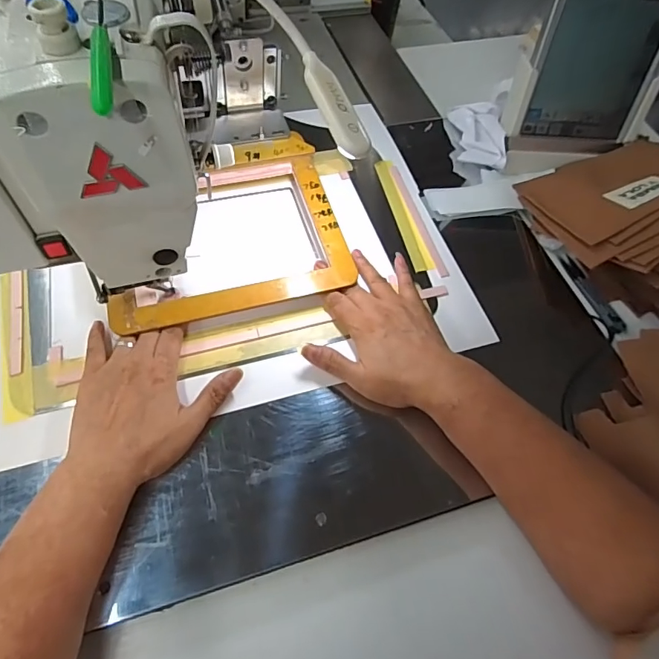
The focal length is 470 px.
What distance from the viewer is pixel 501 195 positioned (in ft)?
1.885

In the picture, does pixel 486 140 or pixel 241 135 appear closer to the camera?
pixel 241 135

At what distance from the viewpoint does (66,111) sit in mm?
220

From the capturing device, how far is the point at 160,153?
10.07 inches

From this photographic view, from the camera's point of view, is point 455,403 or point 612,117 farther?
point 612,117

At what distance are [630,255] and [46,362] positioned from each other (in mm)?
556

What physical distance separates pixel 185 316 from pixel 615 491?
0.358 meters

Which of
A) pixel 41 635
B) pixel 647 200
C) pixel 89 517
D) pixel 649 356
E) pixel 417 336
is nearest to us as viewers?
pixel 41 635

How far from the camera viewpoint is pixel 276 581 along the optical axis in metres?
0.370

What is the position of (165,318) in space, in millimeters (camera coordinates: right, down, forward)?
(-150, -12, 417)

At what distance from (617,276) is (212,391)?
45.5 cm

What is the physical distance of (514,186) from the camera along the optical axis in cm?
56.6

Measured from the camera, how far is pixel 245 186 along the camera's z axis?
1.714 ft

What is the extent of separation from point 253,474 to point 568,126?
53.9 centimetres

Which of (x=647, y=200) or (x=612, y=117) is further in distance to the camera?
(x=612, y=117)

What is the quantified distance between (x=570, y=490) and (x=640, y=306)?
11.18 inches

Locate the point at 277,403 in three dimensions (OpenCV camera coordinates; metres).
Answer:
(-0.048, 0.063, 0.421)

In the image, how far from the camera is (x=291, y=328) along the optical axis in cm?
45.3

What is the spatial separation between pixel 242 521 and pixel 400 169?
1.410ft

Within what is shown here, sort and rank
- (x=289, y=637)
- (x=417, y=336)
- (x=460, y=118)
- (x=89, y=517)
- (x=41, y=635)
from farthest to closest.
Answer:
(x=460, y=118)
(x=417, y=336)
(x=289, y=637)
(x=89, y=517)
(x=41, y=635)

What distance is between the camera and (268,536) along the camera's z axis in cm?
37.5

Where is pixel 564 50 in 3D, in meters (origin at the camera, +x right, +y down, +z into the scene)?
(0.279, -0.335, 0.536)

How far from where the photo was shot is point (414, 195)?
550 millimetres
